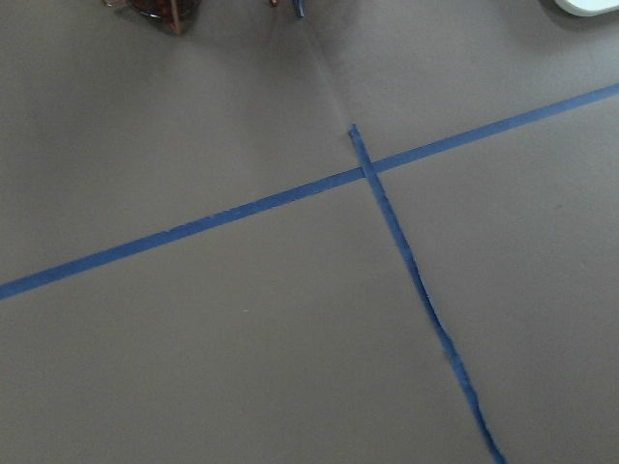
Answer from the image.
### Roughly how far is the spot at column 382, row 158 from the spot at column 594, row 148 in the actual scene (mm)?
195 mm

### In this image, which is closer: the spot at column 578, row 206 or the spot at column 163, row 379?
the spot at column 163, row 379

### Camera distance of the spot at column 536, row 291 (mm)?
356 mm

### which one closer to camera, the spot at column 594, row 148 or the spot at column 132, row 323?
the spot at column 132, row 323

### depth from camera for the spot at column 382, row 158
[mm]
367 mm

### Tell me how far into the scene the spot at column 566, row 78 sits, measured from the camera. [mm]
408 mm

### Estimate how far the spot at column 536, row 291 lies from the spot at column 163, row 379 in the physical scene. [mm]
289 mm

